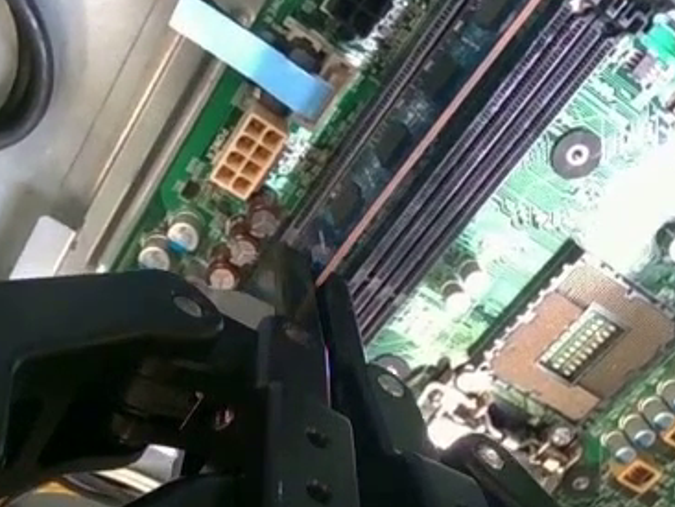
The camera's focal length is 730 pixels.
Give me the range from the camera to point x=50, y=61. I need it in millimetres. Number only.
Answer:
171
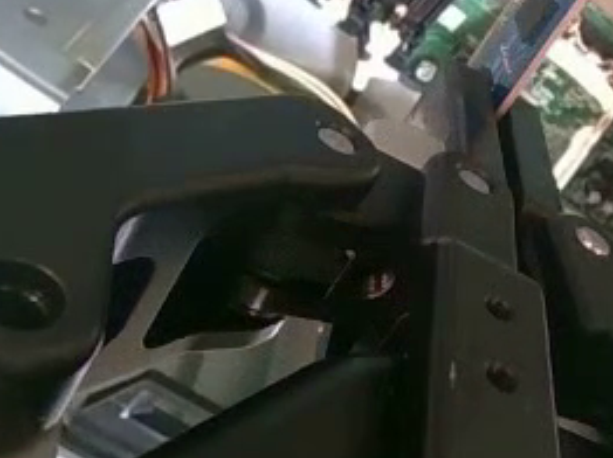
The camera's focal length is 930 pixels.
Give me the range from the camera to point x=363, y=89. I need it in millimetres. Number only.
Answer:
360
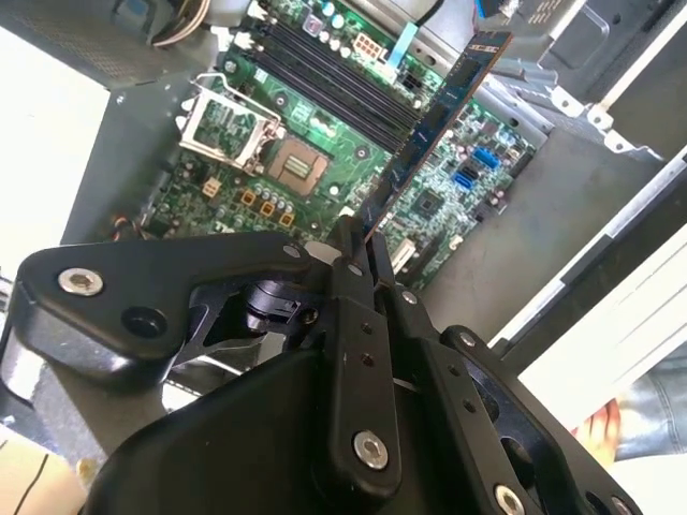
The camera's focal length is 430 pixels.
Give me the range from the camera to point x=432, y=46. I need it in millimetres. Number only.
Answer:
321
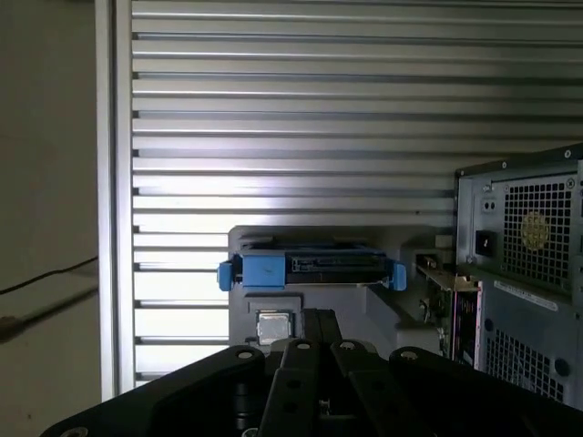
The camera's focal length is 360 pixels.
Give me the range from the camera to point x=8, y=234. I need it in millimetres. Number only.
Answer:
1191
